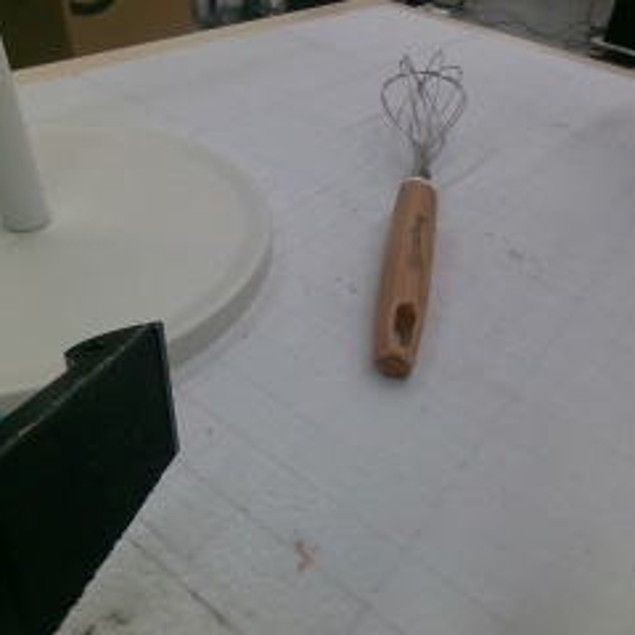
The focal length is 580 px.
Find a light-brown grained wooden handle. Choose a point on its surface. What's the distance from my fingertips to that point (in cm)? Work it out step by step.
Where the fingertips would meet: at (438, 355), depth ≈ 11.4 cm
Light-brown grained wooden handle: at (411, 247), depth ≈ 26.2 cm
Forward = object depth - fingertip depth = 26.2 - 11.4 = 14.8 cm
Right of the fingertips ≈ 0.0 cm
Down from the fingertips ≈ -3.9 cm
Total distance = sqrt(forward^2 + right^2 + down^2) = sqrt(14.8^2 + 0.0^2 + (-3.9)^2) = 15.3 cm
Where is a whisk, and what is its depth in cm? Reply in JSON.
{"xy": [422, 91], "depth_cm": 47.3}
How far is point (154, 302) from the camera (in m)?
0.223
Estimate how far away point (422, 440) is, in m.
0.203
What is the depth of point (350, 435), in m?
0.200
